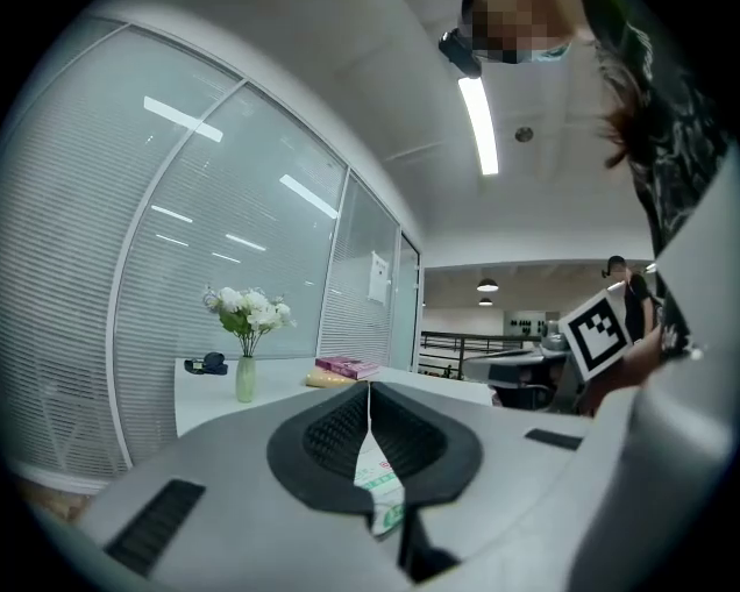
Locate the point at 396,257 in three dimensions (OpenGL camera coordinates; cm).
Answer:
(34.4, 50.5, -226.4)

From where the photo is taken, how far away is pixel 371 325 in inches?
69.16

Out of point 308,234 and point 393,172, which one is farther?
point 393,172

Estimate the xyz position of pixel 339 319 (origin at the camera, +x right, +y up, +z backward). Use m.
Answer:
(-0.241, -0.183, -1.356)

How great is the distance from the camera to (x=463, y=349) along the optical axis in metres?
2.716

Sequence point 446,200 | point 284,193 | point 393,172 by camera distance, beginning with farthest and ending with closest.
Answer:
1. point 446,200
2. point 393,172
3. point 284,193

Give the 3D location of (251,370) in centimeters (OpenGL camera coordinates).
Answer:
(-31.3, -19.8, -39.5)

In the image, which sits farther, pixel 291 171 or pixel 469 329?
pixel 469 329

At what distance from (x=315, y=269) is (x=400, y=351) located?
183.1cm

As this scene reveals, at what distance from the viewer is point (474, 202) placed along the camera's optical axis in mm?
2908

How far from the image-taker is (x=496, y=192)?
2.576 m

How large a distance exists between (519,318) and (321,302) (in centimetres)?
543.1

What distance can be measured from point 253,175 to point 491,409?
1.235 metres

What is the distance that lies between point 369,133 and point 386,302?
7.023ft

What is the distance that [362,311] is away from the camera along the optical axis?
1626 millimetres

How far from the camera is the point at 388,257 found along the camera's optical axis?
2.087 meters

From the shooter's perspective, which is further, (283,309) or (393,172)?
(393,172)

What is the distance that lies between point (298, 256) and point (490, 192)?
3.529m

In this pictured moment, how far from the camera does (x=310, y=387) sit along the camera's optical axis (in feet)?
1.896

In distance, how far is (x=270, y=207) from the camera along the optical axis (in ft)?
2.873

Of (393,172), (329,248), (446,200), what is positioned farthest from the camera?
(446,200)

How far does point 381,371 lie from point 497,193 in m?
3.681

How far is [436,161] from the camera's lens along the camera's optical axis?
2.293 metres
